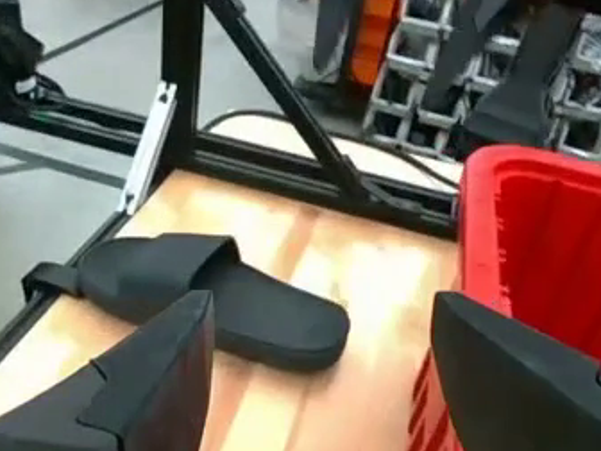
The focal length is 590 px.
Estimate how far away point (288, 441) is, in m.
0.421
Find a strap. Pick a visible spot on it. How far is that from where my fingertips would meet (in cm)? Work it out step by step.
Where the fingertips would meet: pixel (321, 317), depth ≈ 10.9 cm
Strap: pixel (54, 276), depth ≈ 51.9 cm
Forward = object depth − fingertip depth = 51.9 − 10.9 = 41.0 cm
Right of the fingertips ≈ -19.8 cm
Down from the fingertips ≈ 3.4 cm
Straight-line distance = √(forward² + right² + down²) = √(41.0² + (-19.8)² + 3.4²) = 45.7 cm
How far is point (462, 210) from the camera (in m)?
0.335
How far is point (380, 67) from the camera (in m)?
2.411
